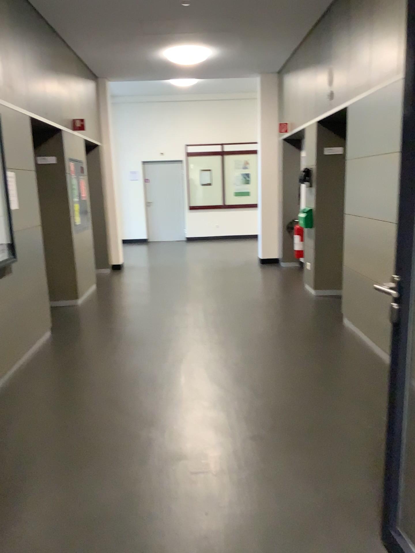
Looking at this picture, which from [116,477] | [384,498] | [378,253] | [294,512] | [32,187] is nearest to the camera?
[384,498]

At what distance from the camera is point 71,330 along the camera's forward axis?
4613 millimetres

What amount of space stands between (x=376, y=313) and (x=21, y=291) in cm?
298

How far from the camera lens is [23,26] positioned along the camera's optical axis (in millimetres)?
3936

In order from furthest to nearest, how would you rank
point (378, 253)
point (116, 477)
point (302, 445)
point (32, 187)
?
point (32, 187) → point (378, 253) → point (302, 445) → point (116, 477)

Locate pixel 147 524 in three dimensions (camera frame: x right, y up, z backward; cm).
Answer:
(-26, -107, -196)

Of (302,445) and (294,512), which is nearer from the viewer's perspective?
(294,512)

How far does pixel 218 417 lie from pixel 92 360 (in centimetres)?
142

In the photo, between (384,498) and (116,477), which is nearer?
(384,498)

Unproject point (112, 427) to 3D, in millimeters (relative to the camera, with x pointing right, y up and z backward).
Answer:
(-574, -915, -2752)

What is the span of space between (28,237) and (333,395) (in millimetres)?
2835

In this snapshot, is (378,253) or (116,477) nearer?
(116,477)

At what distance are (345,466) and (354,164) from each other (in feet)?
9.07

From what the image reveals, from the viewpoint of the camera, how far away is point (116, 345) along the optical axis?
13.7ft

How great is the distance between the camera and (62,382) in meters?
3.42

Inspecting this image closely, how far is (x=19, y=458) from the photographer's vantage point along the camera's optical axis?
2484 mm

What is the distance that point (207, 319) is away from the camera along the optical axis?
16.0ft

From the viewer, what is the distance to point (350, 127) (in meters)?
4.13

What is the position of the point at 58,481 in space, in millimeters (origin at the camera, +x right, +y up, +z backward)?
(-739, -1020, -2268)

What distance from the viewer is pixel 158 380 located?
3.40 m

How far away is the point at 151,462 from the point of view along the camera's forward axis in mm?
2402

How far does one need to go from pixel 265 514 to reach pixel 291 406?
3.34ft

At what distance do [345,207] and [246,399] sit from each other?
89.3 inches
